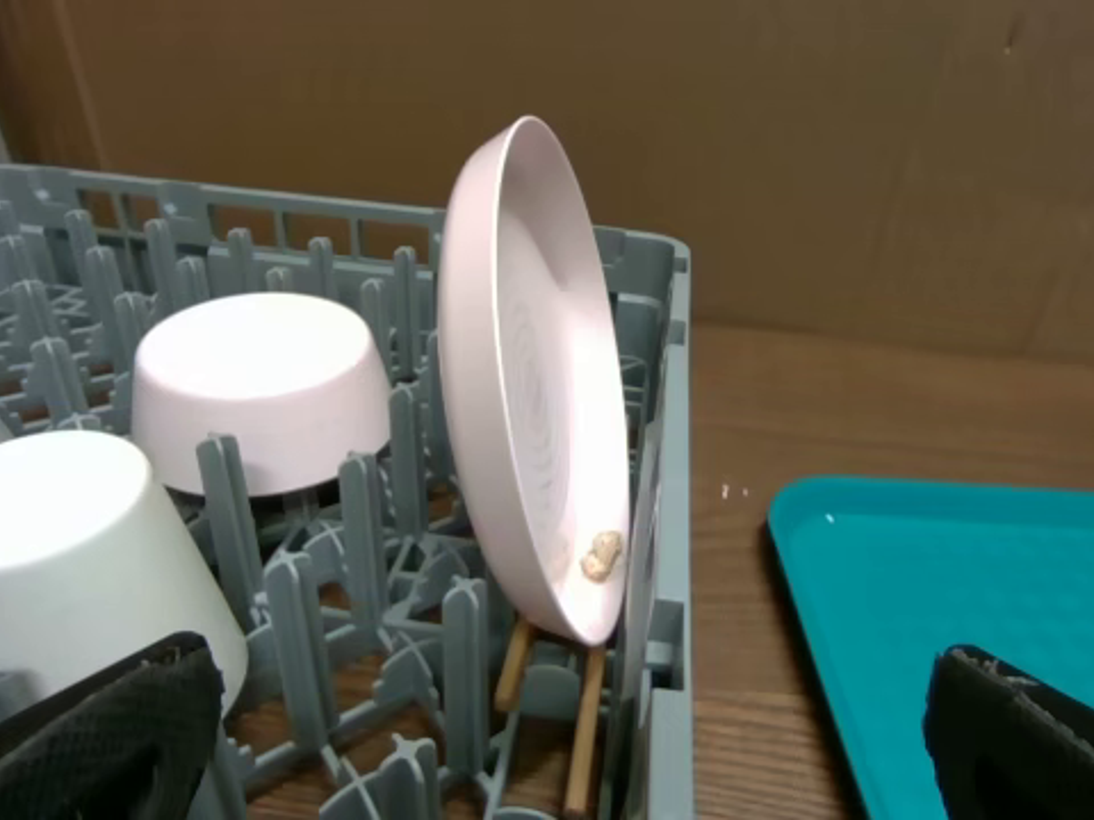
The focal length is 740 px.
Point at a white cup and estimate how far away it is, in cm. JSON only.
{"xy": [44, 545], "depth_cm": 17.6}
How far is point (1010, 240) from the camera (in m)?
0.558
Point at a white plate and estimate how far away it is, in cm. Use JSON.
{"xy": [525, 338], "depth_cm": 30.3}
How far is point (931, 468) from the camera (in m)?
0.449
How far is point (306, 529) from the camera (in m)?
0.330
